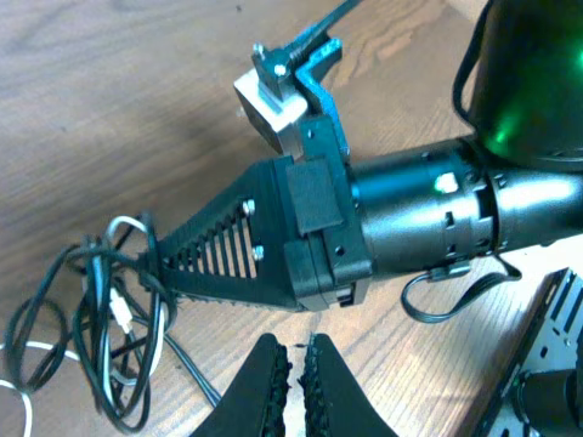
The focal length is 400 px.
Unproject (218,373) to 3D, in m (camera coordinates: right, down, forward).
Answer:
(-0.065, 0.138, 0.352)

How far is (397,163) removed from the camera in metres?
0.16

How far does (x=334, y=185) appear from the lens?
0.446ft

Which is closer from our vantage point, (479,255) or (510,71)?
(510,71)

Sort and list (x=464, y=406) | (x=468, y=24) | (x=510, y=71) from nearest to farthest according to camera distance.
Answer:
1. (x=510, y=71)
2. (x=464, y=406)
3. (x=468, y=24)

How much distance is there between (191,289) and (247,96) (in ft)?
0.33

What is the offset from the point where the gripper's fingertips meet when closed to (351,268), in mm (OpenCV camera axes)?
(19, -18, 31)

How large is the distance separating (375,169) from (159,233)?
28.7 centimetres

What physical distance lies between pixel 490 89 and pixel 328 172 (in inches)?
2.36

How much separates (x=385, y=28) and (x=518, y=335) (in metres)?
0.51

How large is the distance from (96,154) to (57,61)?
13.3cm

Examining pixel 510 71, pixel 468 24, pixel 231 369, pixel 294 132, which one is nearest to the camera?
pixel 510 71

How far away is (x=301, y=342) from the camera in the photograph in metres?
0.38

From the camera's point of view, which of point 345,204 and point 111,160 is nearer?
point 345,204

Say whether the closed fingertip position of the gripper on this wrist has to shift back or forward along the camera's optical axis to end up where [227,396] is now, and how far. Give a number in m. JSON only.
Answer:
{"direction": "back", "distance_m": 0.029}

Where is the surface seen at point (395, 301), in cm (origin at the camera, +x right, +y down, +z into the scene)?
(11.5, 9.2, 43.4)

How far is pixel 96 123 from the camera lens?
426mm

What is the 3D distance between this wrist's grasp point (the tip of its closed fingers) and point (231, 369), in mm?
286

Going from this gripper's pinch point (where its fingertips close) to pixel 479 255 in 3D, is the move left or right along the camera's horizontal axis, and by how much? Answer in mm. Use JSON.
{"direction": "right", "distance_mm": 75}

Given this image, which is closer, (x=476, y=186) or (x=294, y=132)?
(x=476, y=186)

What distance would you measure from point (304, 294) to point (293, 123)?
0.309 feet

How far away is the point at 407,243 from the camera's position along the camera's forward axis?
150 mm

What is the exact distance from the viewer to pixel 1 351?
0.31 m

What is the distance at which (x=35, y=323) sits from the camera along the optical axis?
328mm

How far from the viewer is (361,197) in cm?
15.3

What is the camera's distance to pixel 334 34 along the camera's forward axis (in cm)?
61.0

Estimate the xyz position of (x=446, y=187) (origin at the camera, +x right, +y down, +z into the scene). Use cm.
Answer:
(5.9, -1.2, 15.0)
